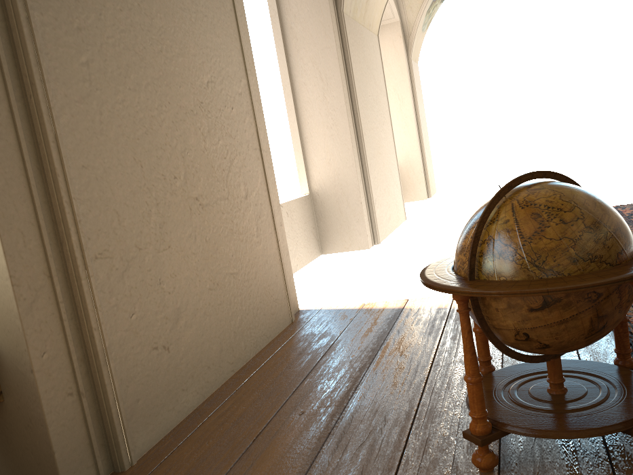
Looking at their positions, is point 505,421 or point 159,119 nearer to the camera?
point 505,421

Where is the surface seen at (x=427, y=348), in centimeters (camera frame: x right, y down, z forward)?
(93, 93, 503)

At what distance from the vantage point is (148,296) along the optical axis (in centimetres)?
420

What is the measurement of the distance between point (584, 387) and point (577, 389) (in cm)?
4

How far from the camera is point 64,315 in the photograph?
138 inches

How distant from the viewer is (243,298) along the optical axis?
5.58 meters

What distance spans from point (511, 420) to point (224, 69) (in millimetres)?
4219

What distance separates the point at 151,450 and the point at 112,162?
1.94 metres

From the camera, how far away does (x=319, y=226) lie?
1097 centimetres

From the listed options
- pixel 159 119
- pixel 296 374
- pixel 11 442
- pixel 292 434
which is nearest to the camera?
pixel 11 442

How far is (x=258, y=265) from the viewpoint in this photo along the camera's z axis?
599cm

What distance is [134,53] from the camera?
14.5 ft

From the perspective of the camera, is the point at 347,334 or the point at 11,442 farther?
the point at 347,334

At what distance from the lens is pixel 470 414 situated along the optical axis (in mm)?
3031

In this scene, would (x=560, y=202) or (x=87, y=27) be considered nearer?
(x=560, y=202)

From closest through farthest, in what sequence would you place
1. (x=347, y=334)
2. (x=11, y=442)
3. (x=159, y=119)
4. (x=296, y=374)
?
1. (x=11, y=442)
2. (x=159, y=119)
3. (x=296, y=374)
4. (x=347, y=334)

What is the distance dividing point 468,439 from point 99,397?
2.20 meters

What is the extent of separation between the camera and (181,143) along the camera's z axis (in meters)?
4.89

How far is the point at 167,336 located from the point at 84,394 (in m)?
0.86

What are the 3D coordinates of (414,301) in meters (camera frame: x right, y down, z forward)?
(1.07, 0.71, 6.62)

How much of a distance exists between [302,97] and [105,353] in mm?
7722

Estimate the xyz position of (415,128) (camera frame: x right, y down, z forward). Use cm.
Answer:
(292, -322, 1789)

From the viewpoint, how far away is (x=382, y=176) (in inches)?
478
